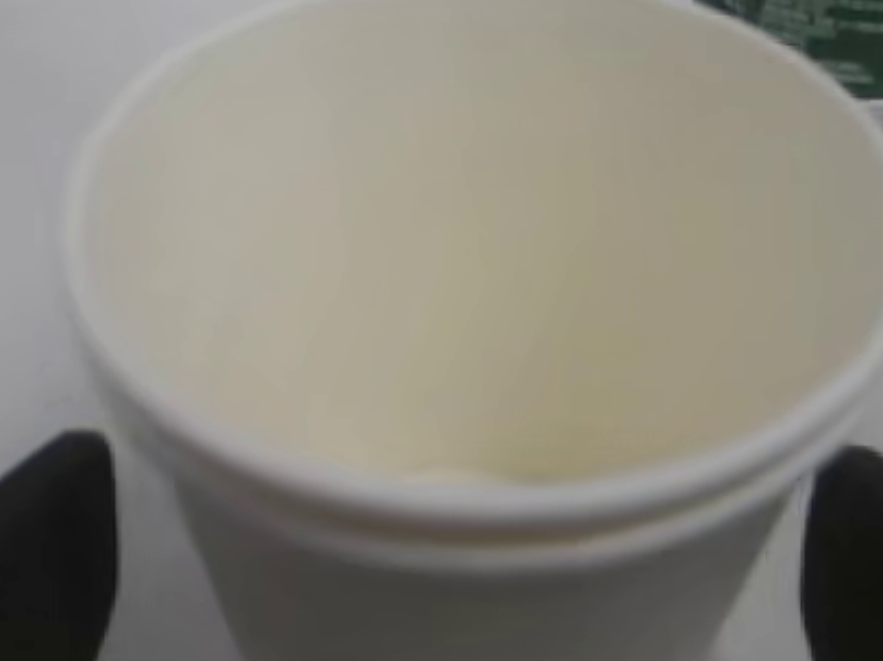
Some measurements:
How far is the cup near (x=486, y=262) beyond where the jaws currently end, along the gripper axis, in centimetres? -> 2.2cm
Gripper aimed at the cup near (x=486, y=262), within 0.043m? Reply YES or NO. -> YES
